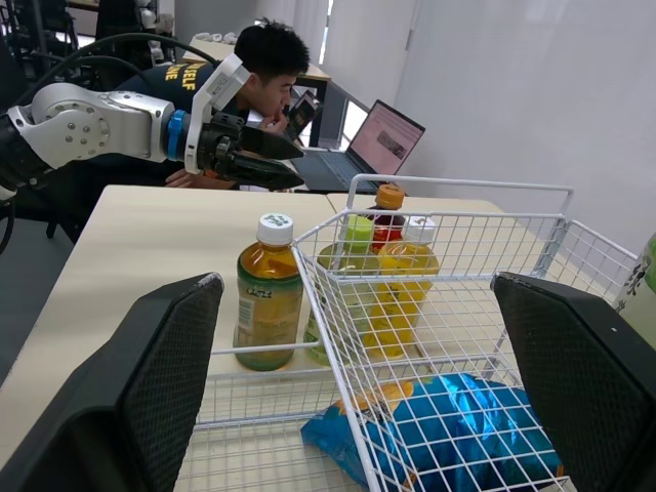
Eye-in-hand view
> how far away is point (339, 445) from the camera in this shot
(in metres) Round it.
~0.31 metres
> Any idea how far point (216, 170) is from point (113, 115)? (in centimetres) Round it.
~10 centimetres
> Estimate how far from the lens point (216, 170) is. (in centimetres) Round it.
~39 centimetres
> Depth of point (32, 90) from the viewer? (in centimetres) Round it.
~36 centimetres
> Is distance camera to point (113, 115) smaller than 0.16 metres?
No
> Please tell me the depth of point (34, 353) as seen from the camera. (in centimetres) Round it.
~37 centimetres
